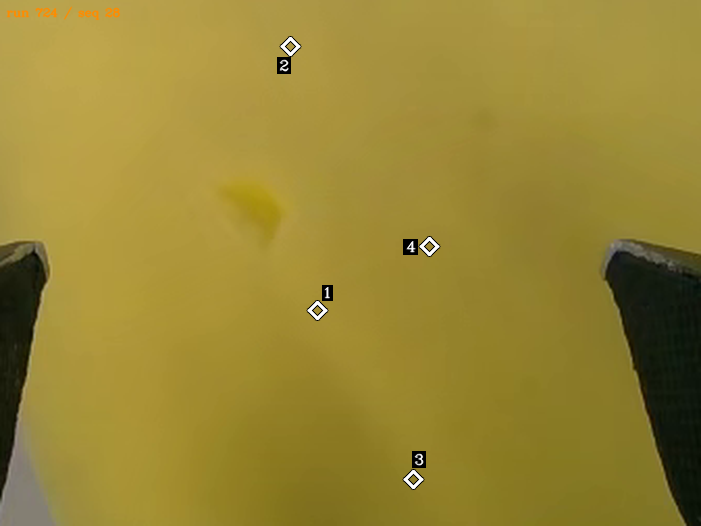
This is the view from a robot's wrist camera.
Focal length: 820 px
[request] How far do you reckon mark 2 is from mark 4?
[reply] 3.3 inches
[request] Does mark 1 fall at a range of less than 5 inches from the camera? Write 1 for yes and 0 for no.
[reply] 0
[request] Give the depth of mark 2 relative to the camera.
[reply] 9.3 inches
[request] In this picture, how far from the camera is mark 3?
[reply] 6.1 inches
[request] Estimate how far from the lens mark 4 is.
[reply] 7.5 inches
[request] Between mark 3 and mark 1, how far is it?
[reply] 1.8 inches
